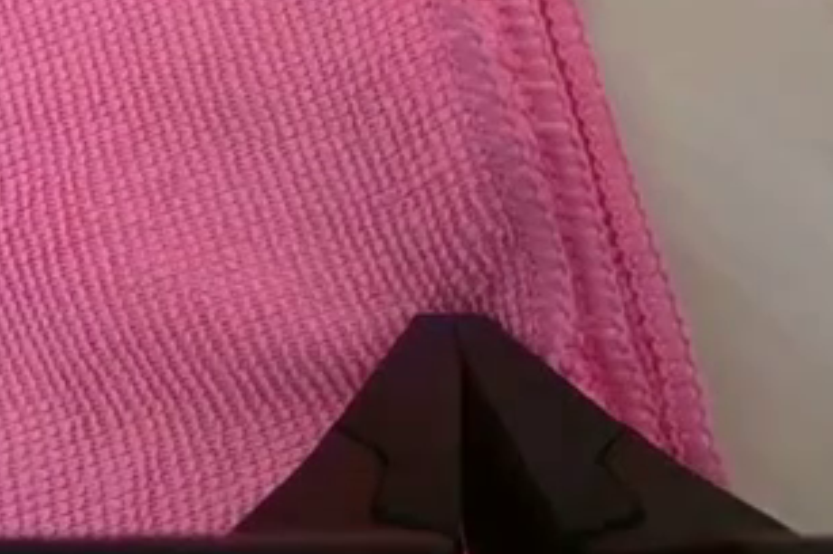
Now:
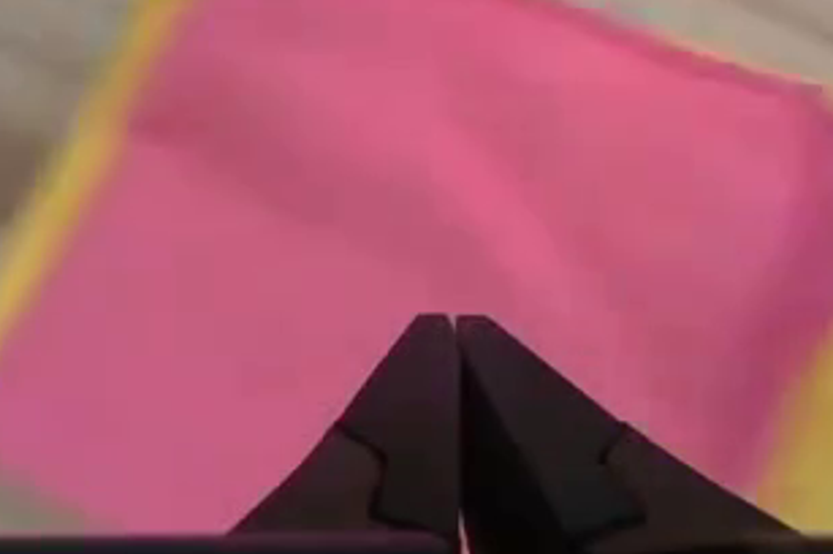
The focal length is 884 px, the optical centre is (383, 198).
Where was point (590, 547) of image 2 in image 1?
on the gripper
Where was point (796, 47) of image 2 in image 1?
out of view
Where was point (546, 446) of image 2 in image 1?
on the gripper
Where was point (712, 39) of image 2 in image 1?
out of view
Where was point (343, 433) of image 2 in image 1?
on the gripper
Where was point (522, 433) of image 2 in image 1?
on the gripper
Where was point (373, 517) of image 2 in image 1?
on the gripper
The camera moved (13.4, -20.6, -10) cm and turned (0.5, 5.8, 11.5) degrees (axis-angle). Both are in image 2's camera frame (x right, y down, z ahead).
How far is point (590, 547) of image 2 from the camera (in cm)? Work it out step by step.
Match in image 1: it moves with the camera, so can't triangulate
Depth ≈ 5.8 cm
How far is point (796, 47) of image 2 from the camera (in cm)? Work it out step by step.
Match in image 1: out of view, so can't triangulate
Depth ≈ 21.7 cm
